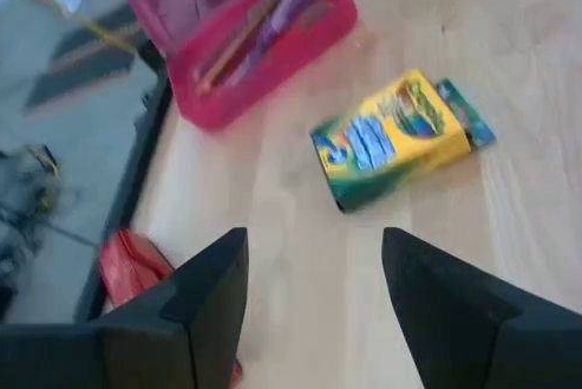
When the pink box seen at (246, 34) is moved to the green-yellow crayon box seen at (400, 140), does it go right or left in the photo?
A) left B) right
B
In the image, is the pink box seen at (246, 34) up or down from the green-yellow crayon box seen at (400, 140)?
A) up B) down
A
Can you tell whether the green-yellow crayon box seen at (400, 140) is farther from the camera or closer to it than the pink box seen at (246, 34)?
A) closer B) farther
A
